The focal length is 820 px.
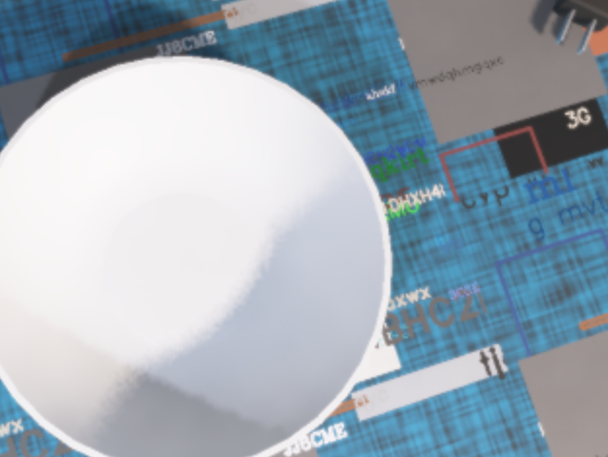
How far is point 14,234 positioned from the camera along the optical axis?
371 mm

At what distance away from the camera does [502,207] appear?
44.2 centimetres

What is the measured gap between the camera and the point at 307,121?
389 millimetres

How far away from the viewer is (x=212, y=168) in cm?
41.3

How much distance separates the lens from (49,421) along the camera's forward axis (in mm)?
341

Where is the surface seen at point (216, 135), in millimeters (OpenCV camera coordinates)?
(-44, -47, 406)

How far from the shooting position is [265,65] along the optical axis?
43.4 centimetres

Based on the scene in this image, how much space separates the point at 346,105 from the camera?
17.23 inches

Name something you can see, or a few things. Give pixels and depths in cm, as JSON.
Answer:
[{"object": "bowl", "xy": [179, 267], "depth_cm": 40.4}]

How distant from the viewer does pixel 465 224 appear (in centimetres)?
43.7

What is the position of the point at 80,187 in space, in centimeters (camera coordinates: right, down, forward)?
(-11.0, -2.0, 39.4)
